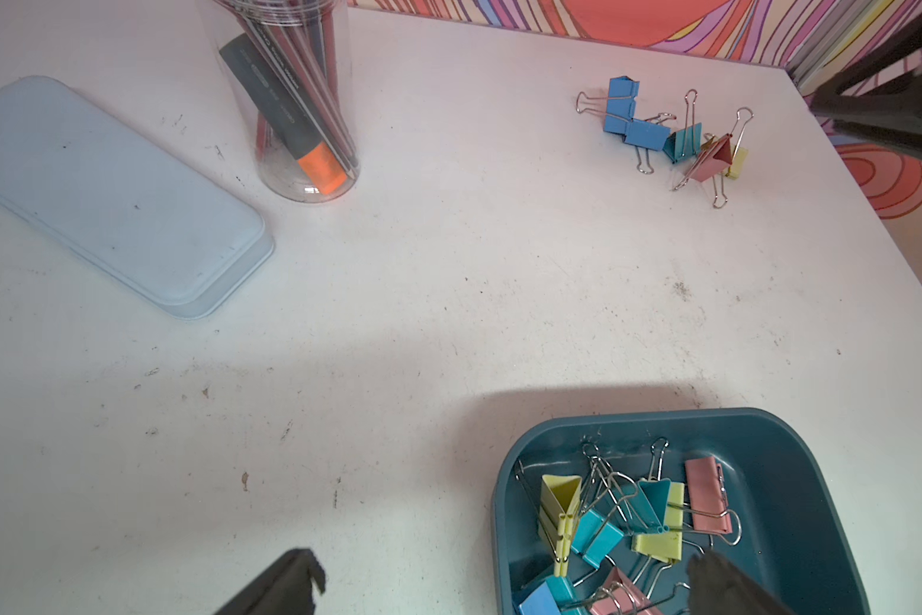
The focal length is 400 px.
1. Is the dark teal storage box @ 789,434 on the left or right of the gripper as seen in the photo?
The lateral correction needed for the dark teal storage box @ 789,434 is to the right.
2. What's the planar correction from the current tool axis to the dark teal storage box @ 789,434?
In the tool frame, pointing the fingers straight at the dark teal storage box @ 789,434 calls for a shift of 215 millimetres to the right and 97 millimetres down.
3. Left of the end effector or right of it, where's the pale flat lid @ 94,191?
To bring the tool in line with the pale flat lid @ 94,191, nudge it left.
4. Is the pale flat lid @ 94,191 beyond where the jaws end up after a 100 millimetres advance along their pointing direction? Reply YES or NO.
YES.
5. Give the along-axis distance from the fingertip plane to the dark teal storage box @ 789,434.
The approach-axis offset between the TCP and the dark teal storage box @ 789,434 is 173 millimetres.
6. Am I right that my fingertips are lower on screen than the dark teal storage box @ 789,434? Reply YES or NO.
YES.
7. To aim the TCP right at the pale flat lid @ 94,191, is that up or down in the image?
Judging by the wrist camera, the tool tip reaches alignment with the pale flat lid @ 94,191 by moving up.
